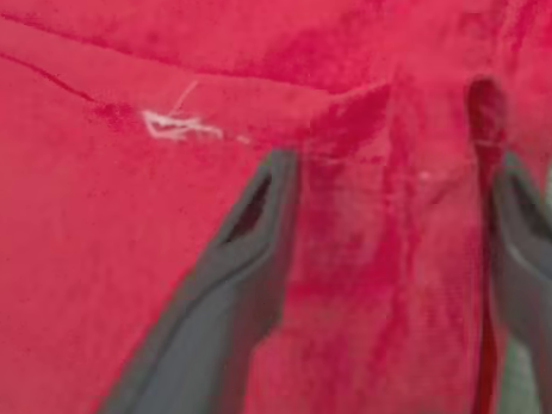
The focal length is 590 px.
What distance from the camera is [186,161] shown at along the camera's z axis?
0.134m

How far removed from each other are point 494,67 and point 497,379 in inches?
2.34

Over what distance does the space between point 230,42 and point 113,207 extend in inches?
1.80

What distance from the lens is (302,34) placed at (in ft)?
0.424

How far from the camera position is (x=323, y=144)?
0.397 feet

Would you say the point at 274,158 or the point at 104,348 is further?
the point at 104,348

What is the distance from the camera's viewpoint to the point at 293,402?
11.8 cm

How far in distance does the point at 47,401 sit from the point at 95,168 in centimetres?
5.1

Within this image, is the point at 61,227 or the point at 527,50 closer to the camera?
the point at 527,50

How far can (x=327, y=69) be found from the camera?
12.5 cm

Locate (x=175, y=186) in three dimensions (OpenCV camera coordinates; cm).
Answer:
(-2.2, -0.5, 13.5)

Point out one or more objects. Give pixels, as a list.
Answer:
- small white thread fleck [179, 127]

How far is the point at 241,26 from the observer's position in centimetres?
13.6

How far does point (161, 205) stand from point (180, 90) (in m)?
0.026

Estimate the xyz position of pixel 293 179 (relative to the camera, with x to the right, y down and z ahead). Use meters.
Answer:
(0.003, -0.005, 0.105)

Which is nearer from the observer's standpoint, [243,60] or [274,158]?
[274,158]

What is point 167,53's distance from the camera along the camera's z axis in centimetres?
14.3

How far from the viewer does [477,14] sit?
11.4 cm
